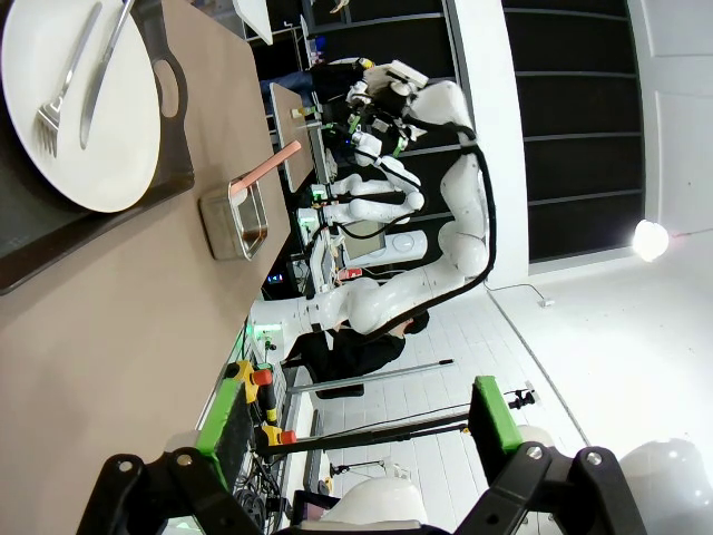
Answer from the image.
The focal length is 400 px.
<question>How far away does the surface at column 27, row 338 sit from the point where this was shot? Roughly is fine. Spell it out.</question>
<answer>twenty-two centimetres</answer>
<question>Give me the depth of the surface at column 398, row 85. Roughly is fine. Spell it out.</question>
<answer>seventy-six centimetres</answer>
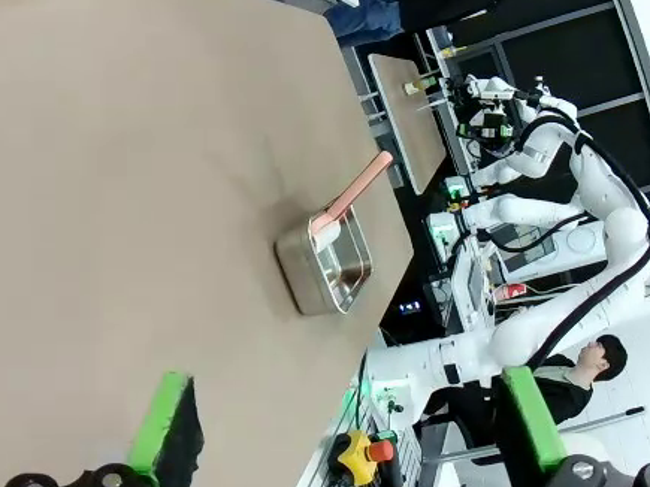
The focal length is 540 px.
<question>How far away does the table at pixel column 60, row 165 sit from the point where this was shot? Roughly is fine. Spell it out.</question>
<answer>thirty-eight centimetres</answer>
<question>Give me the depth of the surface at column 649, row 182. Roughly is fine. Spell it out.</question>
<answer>four hundred forty-two centimetres</answer>
